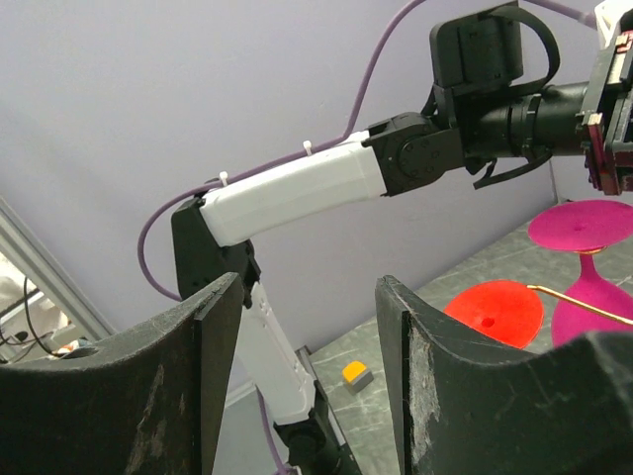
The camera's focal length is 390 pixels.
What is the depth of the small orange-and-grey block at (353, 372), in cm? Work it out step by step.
Physical size: about 5.0 cm
Edge pixels: (347, 366), (366, 385)
Size in the image = sqrt((366 - 347)^2 + (385 - 366)^2) = 27 px
Depth = focal length * physical size / size in the image = 390 * 5.0 / 27 = 72.2 cm
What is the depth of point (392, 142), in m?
0.353
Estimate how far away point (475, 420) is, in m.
0.059
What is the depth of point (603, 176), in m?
0.284
